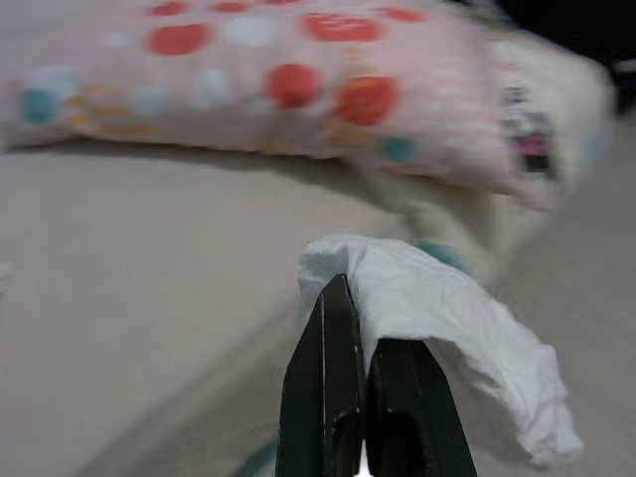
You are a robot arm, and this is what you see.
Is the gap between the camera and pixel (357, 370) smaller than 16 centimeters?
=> Yes
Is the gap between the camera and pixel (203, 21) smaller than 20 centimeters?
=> No
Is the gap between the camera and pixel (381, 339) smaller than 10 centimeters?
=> Yes
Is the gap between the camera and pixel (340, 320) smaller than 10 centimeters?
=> Yes
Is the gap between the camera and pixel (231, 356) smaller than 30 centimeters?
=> No
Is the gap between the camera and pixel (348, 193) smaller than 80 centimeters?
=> Yes
